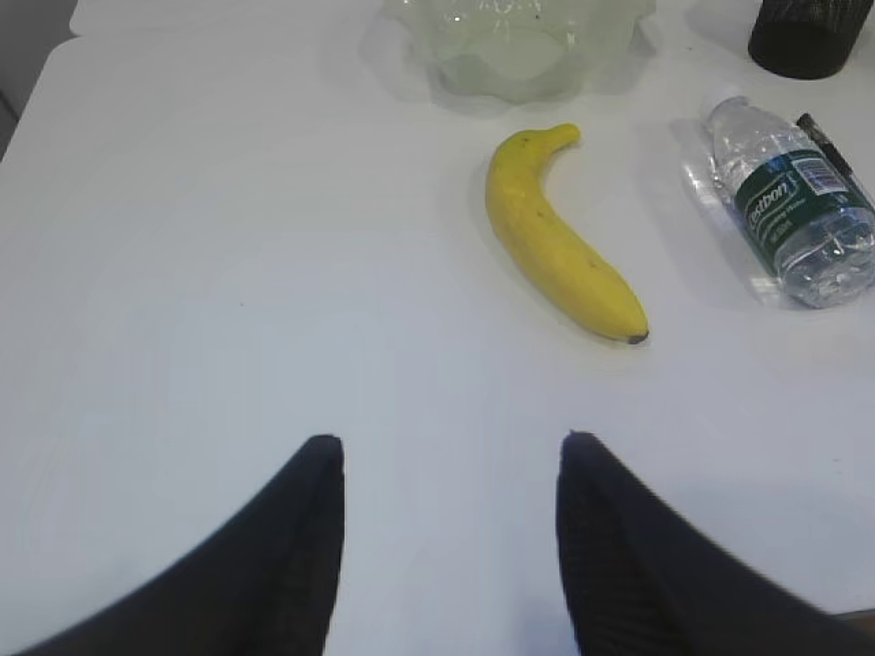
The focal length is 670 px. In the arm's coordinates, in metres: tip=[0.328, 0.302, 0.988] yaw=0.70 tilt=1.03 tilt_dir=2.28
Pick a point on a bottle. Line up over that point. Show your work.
Bottle: pixel (810, 224)
Where the gripper would land: below the picture
Gap right in the picture ≈ 0.208 m
Gap up in the picture ≈ 0.228 m
Picture right, in the arm's axes = (cos(yaw), sin(yaw)) = (cos(0.70), sin(0.70)) = (0.765, 0.644)
Picture up, in the arm's axes = (-sin(yaw), cos(yaw)) = (-0.644, 0.765)
Move = gap right × picture right + gap up × picture up = 0.208 × (0.765, 0.644) + 0.228 × (-0.644, 0.765) = (0.012, 0.308) m
New position = tip + move = (0.328, 0.302) + (0.012, 0.308) = (0.340, 0.610) m
Length of the move = √(0.012² + 0.308²) = 0.308 m
Lined up before the move (within 0.02 m)? 0.308 ≥ 0.02, so no
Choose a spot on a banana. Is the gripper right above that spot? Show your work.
Banana: pixel (557, 260)
Where the gripper would land: below the picture
Gap right in the picture ≈ 0.066 m
Gap up in the picture ≈ 0.219 m
Picture right, in the arm's axes = (cos(yaw), sin(yaw)) = (cos(0.70), sin(0.70)) = (0.765, 0.644)
Picture up, in the arm's axes = (-sin(yaw), cos(yaw)) = (-0.644, 0.765)
Move = gap right × picture right + gap up × picture up = 0.066 × (0.765, 0.644) + 0.219 × (-0.644, 0.765) = (-0.091, 0.210) m
New position = tip + move = (0.328, 0.302) + (-0.091, 0.210) = (0.237, 0.512) m
Length of the move = √((-0.091)² + 0.210²) = 0.229 m
Lined up (within 0.02 m)? 0.229 ≥ 0.02, so no
